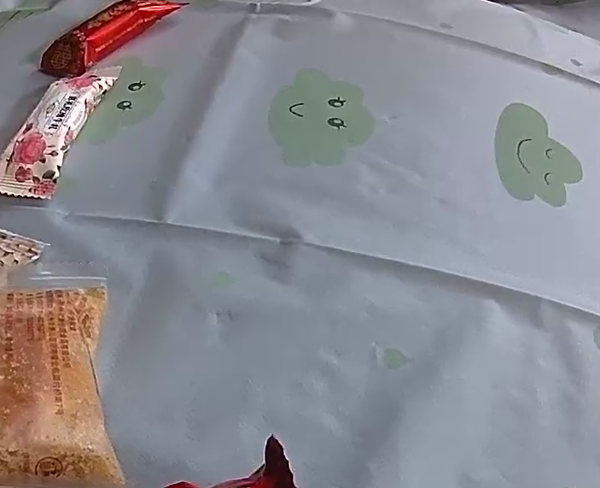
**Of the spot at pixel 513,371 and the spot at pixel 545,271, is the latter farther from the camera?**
yes

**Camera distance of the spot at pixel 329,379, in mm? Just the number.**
151

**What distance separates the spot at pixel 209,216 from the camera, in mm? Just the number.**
186

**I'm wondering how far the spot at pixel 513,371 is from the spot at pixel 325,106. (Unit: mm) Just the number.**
135

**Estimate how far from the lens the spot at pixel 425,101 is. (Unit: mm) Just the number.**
237

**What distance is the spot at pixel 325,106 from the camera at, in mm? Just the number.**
228

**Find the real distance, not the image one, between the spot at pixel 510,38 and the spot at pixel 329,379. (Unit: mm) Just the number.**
247

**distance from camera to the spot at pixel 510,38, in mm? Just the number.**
286

